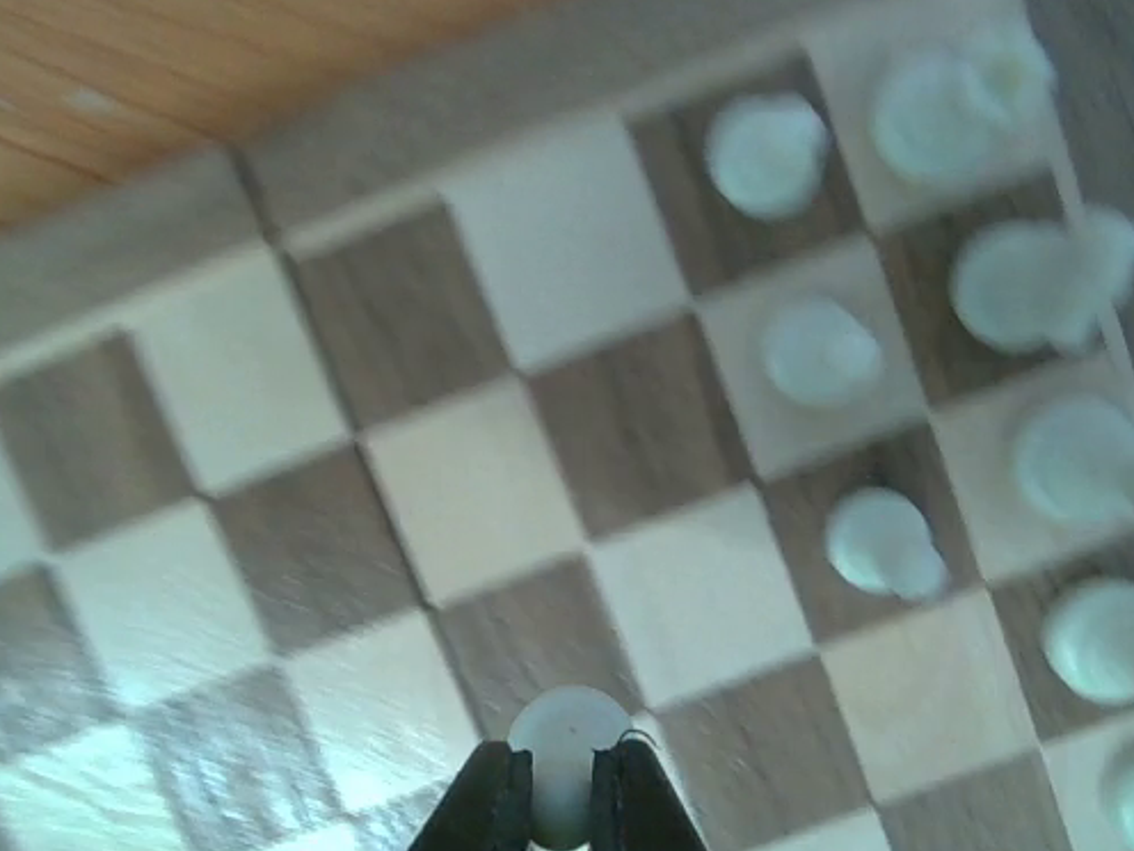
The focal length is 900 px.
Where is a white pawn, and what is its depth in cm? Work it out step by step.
Pixel: (883, 552)
Edge pixels: (857, 492), (902, 597)
Span in the image = sqrt((902 - 857)**2 + (597 - 492)**2) = 114 px
True span ~ 1.9 cm
Distance = focal length * true span / span in the image = 900 * 1.9 / 114 = 15.0 cm
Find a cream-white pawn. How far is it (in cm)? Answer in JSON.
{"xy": [1036, 282], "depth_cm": 12.6}
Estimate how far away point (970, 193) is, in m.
0.14
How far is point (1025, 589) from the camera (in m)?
0.15
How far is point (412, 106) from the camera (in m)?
0.14
